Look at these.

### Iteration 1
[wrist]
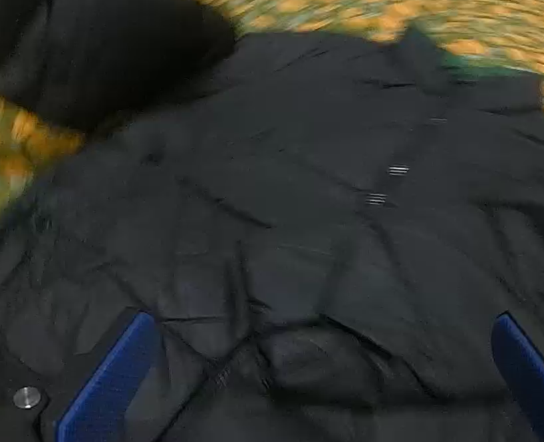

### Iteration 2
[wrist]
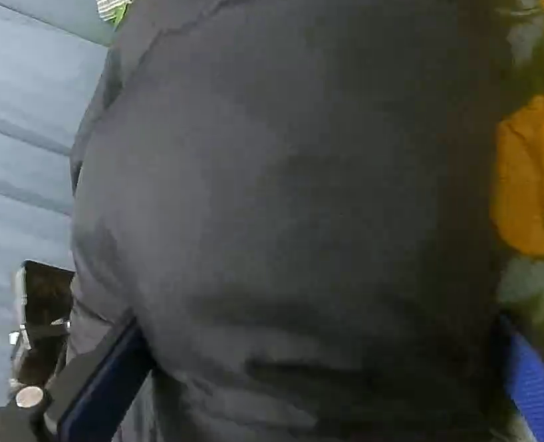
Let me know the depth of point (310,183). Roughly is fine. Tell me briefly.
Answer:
The depth is 3 inches.
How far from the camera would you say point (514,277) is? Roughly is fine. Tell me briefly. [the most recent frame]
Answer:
About 4 inches from the camera.
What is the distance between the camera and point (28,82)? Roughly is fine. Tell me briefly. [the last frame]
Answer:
Around 63 inches.
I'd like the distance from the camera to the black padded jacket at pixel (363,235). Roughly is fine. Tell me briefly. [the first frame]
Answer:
Depth: 11 inches.
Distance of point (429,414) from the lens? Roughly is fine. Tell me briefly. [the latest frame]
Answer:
3 inches from the camera.
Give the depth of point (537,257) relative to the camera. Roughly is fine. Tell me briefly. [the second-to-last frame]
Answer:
11 inches.
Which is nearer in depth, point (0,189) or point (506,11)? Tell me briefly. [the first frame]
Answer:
That's point (0,189).
